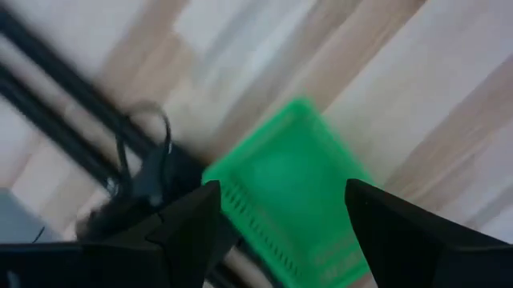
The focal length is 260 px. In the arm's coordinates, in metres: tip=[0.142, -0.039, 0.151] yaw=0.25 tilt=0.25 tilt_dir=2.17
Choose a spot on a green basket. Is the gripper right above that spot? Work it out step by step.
Green basket: pixel (284, 173)
Going straight down, the gripper lands at: (283, 147)
Gap right in the picture ~ 0.000 m
Gap up in the picture ~ -0.027 m
Picture right, in the arm's axes = (cos(yaw), sin(yaw)) = (cos(0.25), sin(0.25)) = (0.969, 0.247)
Picture up, in the arm's axes = (-sin(yaw), cos(yaw)) = (-0.247, 0.969)
Move = gap right * picture right + gap up * picture up = 0.000 * (0.969, 0.247) + (-0.027) * (-0.247, 0.969) = (0.007, -0.026) m
New position = tip + move = (0.142, -0.039) + (0.007, -0.026) = (0.149, -0.065) m
Length of the move = sqrt(0.007**2 + (-0.026)**2) = 0.027 m
Lined up (within 0.02 m)? 0.027 >= 0.02, so no
